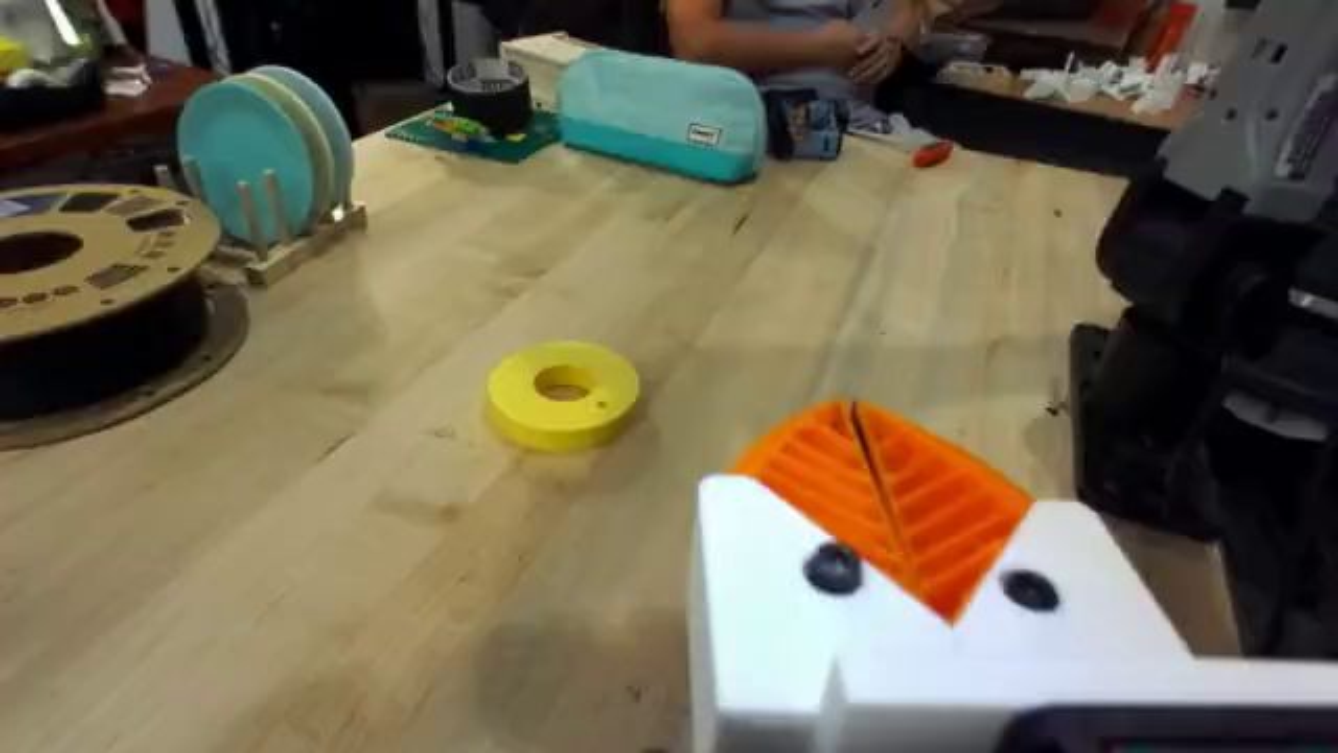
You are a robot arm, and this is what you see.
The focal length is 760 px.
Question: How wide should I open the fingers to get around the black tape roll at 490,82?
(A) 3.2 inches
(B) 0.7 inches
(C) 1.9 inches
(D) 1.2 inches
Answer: (A) 3.2 inches

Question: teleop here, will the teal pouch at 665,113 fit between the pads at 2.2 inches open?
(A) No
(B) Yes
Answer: (A) No

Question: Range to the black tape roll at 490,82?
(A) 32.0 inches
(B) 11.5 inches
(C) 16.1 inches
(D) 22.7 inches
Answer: (A) 32.0 inches

